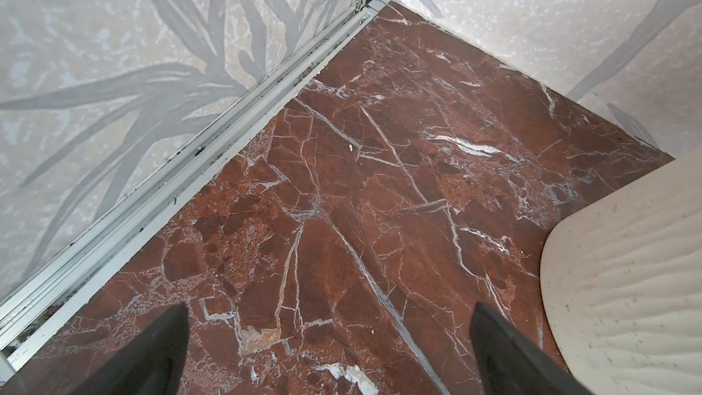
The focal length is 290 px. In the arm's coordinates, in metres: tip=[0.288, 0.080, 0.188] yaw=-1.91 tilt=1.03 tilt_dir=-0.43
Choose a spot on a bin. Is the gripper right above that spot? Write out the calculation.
Bin: at (649, 280)
Spot straight below the gripper: (294, 340)
Gap right in the image: about 0.239 m
Gap up in the image: about 0.030 m
Image right, in the arm's axes = (cos(yaw), sin(yaw)) = (cos(-1.91), sin(-1.91)) = (-0.333, -0.943)
Image up, in the arm's axes = (-sin(yaw), cos(yaw)) = (0.943, -0.333)
Move = gap right * image right + gap up * image up = 0.239 * (-0.333, -0.943) + 0.030 * (0.943, -0.333) = (-0.051, -0.235) m
Goal = tip + move = (0.288, 0.080) + (-0.051, -0.235) = (0.237, -0.155) m
Distance to move = sqrt((-0.051)^2 + (-0.235)^2) = 0.240 m
Lined up (within 0.02 m)? 0.240 >= 0.02, so no
